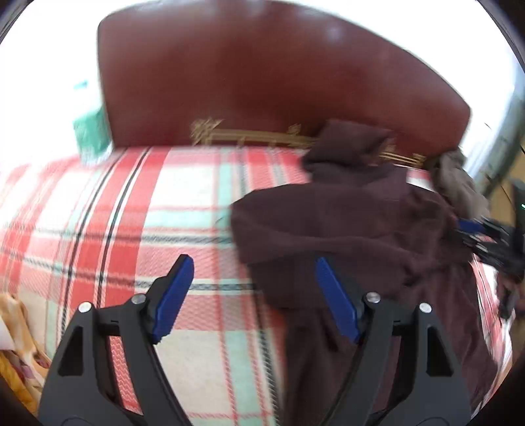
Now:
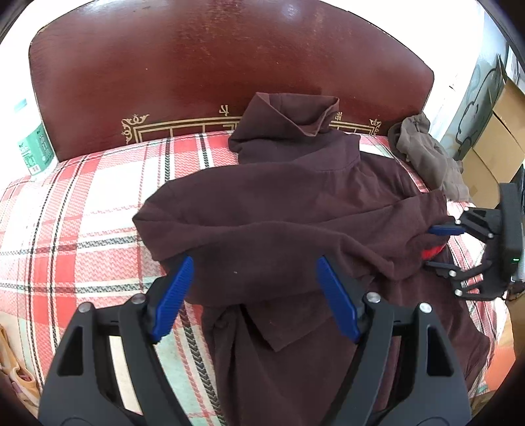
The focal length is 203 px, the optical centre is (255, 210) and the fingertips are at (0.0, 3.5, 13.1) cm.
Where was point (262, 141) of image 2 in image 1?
[330, 164]
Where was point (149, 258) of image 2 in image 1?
[227, 260]
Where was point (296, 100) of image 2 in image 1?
[358, 129]
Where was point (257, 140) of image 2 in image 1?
[326, 163]
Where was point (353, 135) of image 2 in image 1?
[402, 168]
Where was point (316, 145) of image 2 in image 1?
[373, 173]
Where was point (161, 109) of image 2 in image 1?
[232, 118]
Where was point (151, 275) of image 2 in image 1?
[228, 277]
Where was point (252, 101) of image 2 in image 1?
[326, 126]
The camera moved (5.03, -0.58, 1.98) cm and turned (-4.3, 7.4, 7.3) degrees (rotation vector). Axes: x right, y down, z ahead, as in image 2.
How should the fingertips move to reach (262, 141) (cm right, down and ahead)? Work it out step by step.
Match in image 1: (330, 164)
Lens distortion: too large to triangulate
Depth ≈ 24.6 cm
Right of the camera ≈ 0.8 cm
Down from the camera ≈ -8.7 cm
Offset = (right, down, depth) - fingertips = (0.8, -8.7, 24.6) - (0.0, 3.5, 13.1) = (0.8, -12.2, 11.5) cm
Is that point where the fingertips would close? no
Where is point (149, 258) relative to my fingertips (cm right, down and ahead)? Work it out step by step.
Match in image 1: (227, 260)
Lens distortion: too large to triangulate
Depth ≈ 15.9 cm
Right of the camera ≈ -9.4 cm
Down from the camera ≈ 4.2 cm
Offset = (right, down, depth) - fingertips = (-9.4, 4.2, 15.9) - (0.0, 3.5, 13.1) = (-9.4, 0.7, 2.8) cm
Is that point where the fingertips would close? no
